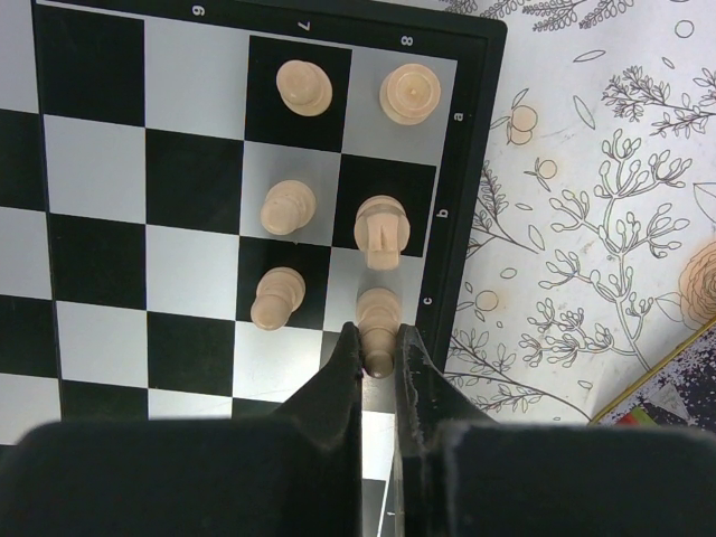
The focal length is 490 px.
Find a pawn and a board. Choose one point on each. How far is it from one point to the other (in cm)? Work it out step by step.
Pawn: at (281, 288), depth: about 15.5 cm
Board: at (106, 137), depth: about 15.4 cm
Gap across the image: about 7.4 cm
Depth gap = 15.5 - 15.4 = 0.1 cm
Straight-line distance = sqrt(gap across the image^2 + depth gap^2) = sqrt(7.4^2 + 0.1^2) = 7.4 cm
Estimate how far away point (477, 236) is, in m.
0.184
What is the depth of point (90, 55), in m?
0.147
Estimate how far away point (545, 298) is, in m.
0.192
